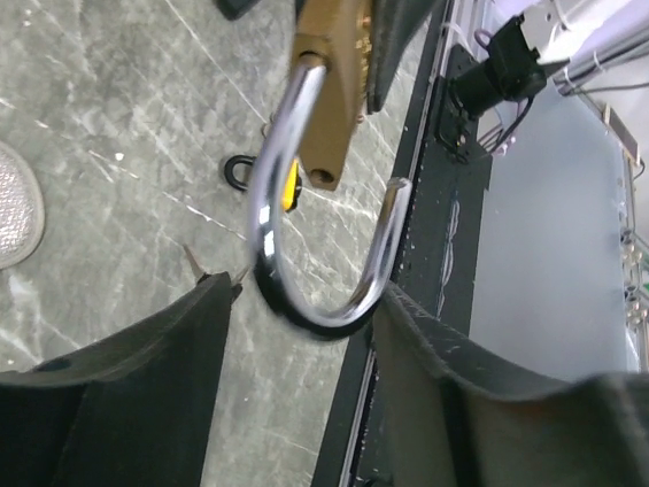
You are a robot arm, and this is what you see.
1. Give me the range from the camera to the spot at [18, 110].
about 31.9 centimetres
2. Distance of the spot at [75, 378] from the lens?
about 6.8 centimetres
3. am i right that the spot at [602, 184] is further from camera than the spot at [389, 10]
Return a boolean.
true
4. Could you work out the distance between the spot at [18, 110] and the spot at [602, 184]?
about 93.6 centimetres
5. Which sits further from the lens, the spot at [349, 188] or the spot at [140, 334]?
the spot at [349, 188]
6. how far between the spot at [389, 10] and the spot at [349, 188]
about 35.4 centimetres
7. How far does the camera sit from the spot at [371, 162]?
about 51.5 centimetres
8. Can you measure the spot at [140, 334] to the spot at [75, 378]?
about 2.6 centimetres
